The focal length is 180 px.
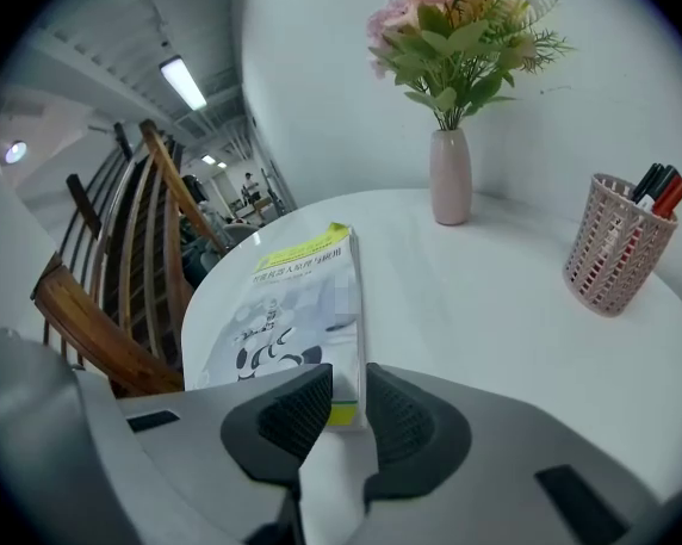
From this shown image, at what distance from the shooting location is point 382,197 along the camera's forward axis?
41.5 cm

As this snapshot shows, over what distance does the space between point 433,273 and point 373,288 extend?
0.068 metres

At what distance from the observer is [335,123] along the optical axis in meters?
0.581

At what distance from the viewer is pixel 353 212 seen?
15.49 inches

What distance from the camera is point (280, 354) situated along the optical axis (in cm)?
15.0

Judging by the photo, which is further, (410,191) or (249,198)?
(249,198)

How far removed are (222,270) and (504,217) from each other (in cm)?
61.0

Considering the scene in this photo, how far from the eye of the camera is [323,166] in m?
0.928

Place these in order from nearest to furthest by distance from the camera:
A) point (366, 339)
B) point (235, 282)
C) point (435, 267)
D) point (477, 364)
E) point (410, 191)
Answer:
point (477, 364) → point (366, 339) → point (435, 267) → point (235, 282) → point (410, 191)

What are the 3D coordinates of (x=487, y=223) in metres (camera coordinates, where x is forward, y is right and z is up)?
(0.211, 0.208, 0.072)

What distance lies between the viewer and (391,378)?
8.4cm

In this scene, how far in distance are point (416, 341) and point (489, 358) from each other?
0.190 feet

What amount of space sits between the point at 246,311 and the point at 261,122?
107.15 inches

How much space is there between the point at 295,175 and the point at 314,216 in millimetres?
1531

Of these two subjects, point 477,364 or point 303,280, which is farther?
point 303,280

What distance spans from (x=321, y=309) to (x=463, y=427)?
5.82 inches

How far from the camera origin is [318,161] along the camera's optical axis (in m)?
0.947

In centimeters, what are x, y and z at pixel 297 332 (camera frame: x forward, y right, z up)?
(16.4, -4.1, -5.6)

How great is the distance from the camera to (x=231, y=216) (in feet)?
12.746

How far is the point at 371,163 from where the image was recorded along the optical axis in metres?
0.547

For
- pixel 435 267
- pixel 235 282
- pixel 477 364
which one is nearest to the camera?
pixel 477 364

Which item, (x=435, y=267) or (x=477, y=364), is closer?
(x=477, y=364)

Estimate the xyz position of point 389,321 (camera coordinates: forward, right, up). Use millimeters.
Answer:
(159, 44, -45)
